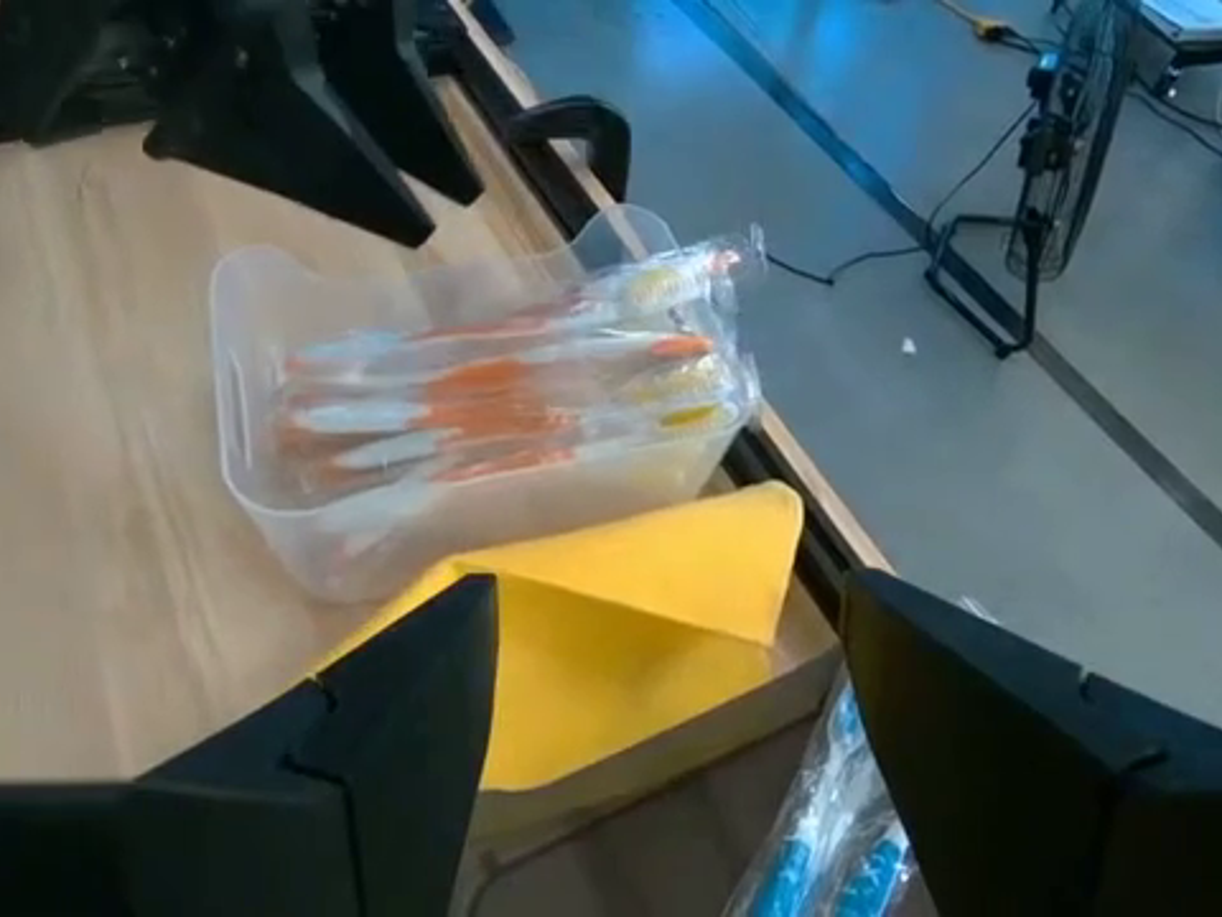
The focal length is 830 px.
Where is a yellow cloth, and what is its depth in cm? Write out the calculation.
Position in the image: (637, 597)
Edge pixels: (549, 539), (600, 758)
Apparent size = √((600 − 549)² + (758 − 539)²) = 225 px
Real size ≈ 8.5 cm
Distance = focal length × real size ÷ apparent size = 830 × 8.5 ÷ 225 = 31.4 cm
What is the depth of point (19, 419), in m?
0.368
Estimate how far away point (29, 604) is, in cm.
31.9
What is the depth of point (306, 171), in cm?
24.1
